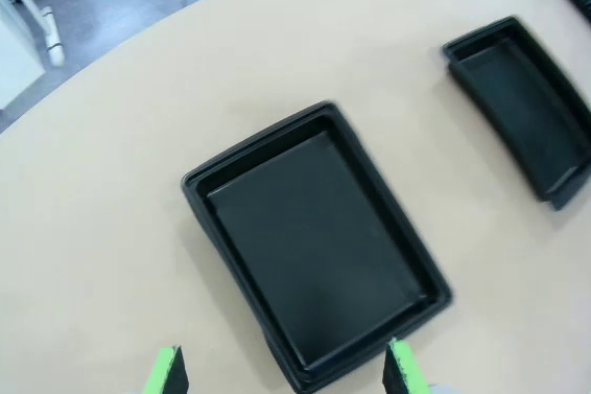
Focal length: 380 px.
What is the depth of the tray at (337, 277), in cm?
28.5
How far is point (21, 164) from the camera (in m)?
0.316
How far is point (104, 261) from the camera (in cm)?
29.9
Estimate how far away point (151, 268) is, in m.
0.298
